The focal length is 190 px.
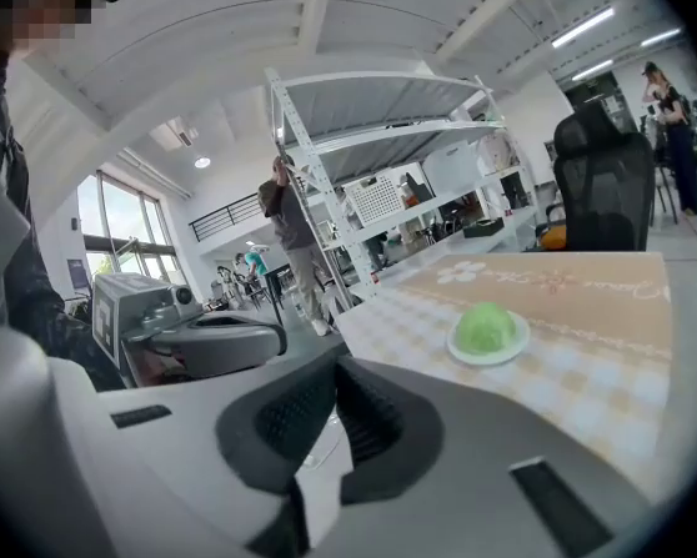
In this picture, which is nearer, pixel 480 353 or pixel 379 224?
pixel 480 353

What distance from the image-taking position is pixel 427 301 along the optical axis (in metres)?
0.54

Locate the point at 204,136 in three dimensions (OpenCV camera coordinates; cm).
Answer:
(-416.3, -404.4, 364.5)

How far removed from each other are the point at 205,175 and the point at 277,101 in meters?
6.60

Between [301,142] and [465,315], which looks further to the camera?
[301,142]

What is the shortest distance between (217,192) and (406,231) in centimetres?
609.6

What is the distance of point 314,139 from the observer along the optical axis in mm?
1208

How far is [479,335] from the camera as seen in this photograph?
28.5 centimetres

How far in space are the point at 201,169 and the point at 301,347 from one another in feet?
22.78

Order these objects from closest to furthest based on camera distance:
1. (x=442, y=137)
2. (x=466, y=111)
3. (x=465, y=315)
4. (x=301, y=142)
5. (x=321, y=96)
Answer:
(x=465, y=315)
(x=301, y=142)
(x=321, y=96)
(x=442, y=137)
(x=466, y=111)

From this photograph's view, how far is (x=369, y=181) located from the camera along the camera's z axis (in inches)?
31.41

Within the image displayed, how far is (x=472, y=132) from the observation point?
1119 mm

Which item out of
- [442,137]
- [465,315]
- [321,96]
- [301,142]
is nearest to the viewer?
[465,315]

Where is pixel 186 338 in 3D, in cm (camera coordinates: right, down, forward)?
(-11.7, 4.7, 10.9)

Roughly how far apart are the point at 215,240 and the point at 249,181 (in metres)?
2.33

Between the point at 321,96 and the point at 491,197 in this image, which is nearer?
the point at 321,96

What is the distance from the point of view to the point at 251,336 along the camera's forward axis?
118 millimetres

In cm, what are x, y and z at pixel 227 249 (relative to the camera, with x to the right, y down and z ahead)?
(-422.1, -99.0, 580.0)

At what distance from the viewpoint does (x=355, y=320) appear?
64.5 centimetres

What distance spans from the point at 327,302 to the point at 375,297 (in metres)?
0.77

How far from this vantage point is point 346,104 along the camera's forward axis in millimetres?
930

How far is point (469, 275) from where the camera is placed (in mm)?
559

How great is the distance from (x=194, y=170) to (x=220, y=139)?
145.2cm
